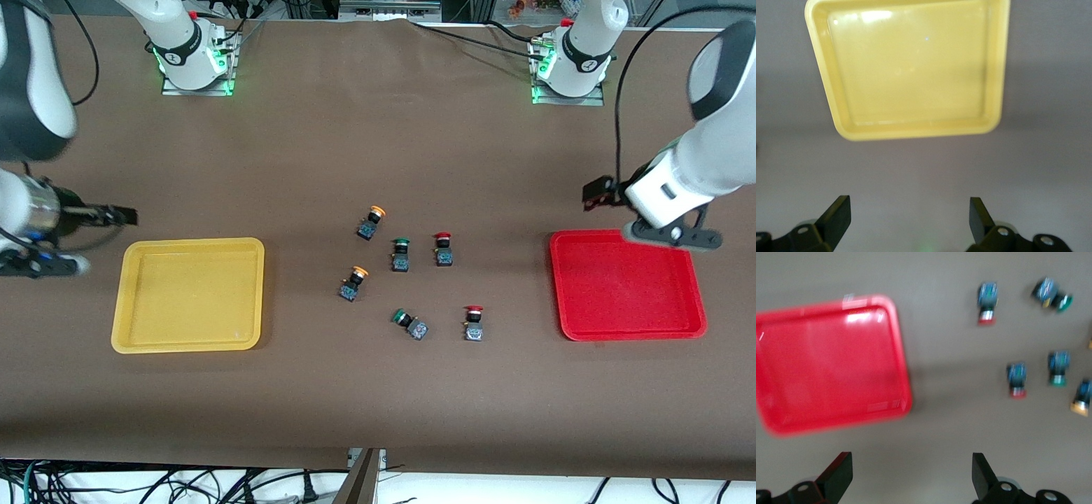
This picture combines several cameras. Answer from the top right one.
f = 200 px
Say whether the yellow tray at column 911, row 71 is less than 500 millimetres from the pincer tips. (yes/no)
yes
